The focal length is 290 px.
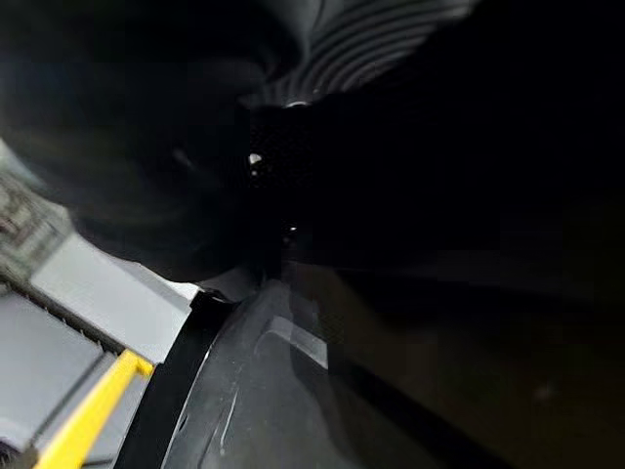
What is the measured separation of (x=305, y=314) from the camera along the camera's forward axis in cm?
10.3

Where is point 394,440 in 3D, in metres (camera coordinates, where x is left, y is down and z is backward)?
(-0.022, 0.046, -0.070)

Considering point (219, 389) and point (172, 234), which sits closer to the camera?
point (172, 234)

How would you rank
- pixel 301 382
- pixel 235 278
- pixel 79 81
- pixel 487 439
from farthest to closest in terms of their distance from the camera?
pixel 301 382, pixel 235 278, pixel 487 439, pixel 79 81

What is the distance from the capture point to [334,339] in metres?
0.097

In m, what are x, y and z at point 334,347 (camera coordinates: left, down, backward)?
(-0.011, 0.034, -0.099)

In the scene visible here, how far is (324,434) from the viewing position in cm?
10.0

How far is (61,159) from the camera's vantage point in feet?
0.156

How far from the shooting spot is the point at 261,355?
0.371 ft

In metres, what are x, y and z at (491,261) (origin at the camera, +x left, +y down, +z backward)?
(-0.039, 0.003, -0.061)

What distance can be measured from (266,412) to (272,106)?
0.326ft

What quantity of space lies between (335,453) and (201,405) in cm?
4.7

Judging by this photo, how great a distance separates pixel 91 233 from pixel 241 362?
0.227ft

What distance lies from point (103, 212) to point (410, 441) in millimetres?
82

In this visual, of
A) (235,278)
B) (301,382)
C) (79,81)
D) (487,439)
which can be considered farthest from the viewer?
(301,382)

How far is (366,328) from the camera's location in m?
0.081

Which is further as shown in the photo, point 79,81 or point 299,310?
point 299,310

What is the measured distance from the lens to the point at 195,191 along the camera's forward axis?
2.27 inches

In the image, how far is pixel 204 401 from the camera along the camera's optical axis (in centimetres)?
10.2

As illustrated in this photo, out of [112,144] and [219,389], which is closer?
[112,144]

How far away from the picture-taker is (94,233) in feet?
0.221

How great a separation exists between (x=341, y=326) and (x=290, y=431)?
4.6 centimetres

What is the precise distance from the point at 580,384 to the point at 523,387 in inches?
0.53
